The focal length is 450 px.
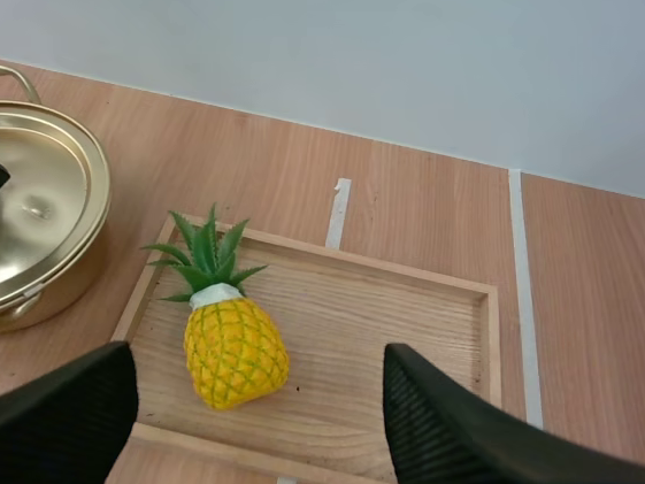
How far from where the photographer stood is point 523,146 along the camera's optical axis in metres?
0.423

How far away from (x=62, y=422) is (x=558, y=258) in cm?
40.7

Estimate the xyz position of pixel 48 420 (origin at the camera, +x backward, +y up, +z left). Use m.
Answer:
(-0.079, -0.032, 0.049)

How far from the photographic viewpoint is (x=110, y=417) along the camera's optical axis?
0.102 meters

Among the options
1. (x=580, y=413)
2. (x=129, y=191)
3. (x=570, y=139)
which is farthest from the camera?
(x=570, y=139)

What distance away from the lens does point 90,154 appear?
30.3 centimetres

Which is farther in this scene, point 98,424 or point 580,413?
point 580,413

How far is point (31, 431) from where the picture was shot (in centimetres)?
7.4

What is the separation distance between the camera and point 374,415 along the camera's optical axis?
299mm

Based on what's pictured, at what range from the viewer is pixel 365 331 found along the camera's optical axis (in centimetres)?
33.0

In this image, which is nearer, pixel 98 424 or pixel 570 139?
pixel 98 424

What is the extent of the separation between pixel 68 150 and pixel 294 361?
220mm

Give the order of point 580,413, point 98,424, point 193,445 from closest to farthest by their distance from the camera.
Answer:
point 98,424 → point 193,445 → point 580,413

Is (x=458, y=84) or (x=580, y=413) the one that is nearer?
(x=580, y=413)

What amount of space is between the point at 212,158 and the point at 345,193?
0.127 metres

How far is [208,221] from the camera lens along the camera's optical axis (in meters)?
0.289

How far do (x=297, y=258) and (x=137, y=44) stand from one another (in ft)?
0.819

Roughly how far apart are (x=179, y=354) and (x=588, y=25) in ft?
1.219

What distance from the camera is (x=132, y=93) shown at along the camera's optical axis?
0.441 metres

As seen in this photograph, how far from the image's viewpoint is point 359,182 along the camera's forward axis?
41.5 centimetres

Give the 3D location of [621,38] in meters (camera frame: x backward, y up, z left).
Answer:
(-0.325, 0.148, -0.217)

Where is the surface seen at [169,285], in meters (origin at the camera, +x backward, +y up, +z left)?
(-0.329, -0.033, 0.114)

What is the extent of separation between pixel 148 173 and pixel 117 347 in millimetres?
316
